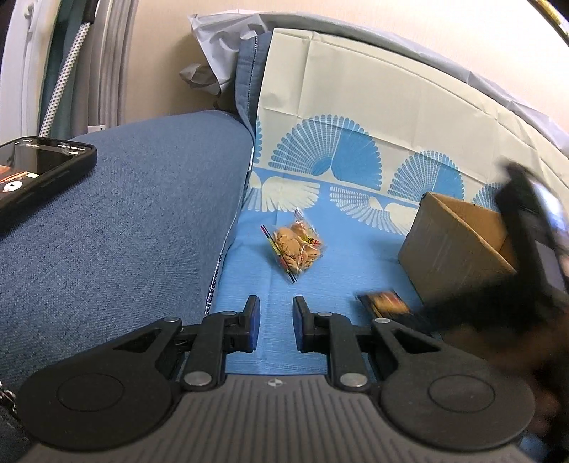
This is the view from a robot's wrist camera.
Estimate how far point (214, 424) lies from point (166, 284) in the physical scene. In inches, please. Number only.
3.8

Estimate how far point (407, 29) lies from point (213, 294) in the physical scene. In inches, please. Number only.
37.2

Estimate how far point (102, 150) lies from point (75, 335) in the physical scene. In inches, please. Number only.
5.2

